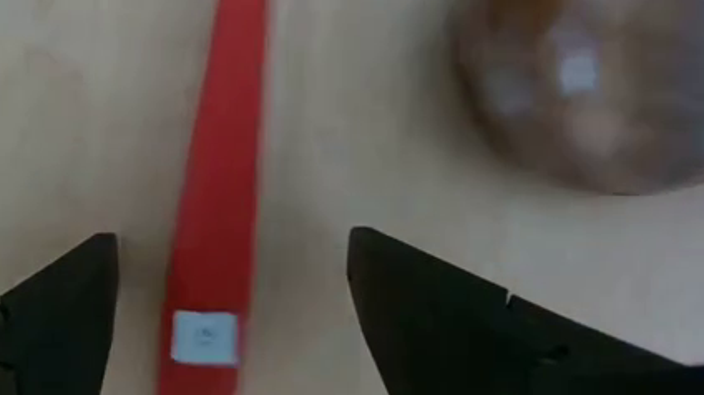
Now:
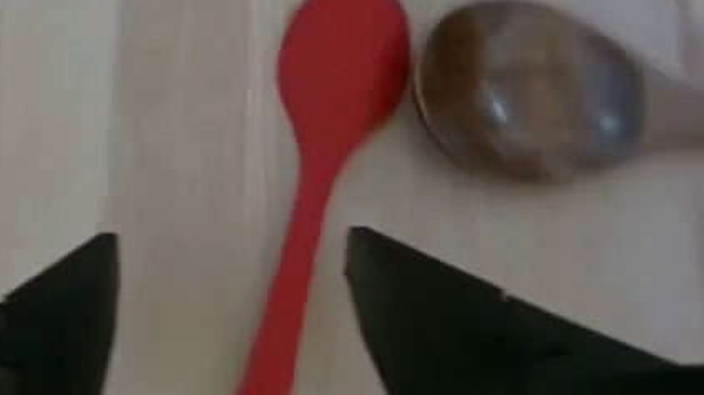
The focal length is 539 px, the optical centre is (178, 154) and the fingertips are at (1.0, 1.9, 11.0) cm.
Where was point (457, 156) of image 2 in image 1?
[502, 131]
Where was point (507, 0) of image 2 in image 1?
out of view
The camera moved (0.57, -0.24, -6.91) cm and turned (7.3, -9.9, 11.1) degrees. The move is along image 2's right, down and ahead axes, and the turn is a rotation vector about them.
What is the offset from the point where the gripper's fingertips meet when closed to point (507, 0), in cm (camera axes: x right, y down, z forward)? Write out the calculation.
Match in image 1: out of view, so can't triangulate
Depth: about 17.0 cm
Right of the camera = (x - centre x) * depth / focal length = (507 - 178) * 17.0 / 539 = 10.4 cm
Down from the camera = (y - centre y) * depth / focal length = (0 - 154) * 17.0 / 539 = -4.9 cm
Offset = (right, down, depth) - fingertips = (10.4, -4.9, 17.0) - (1.0, 1.9, 11.0) = (9.4, -6.8, 6.0) cm
If I closed now, would that point be between the fingertips? no
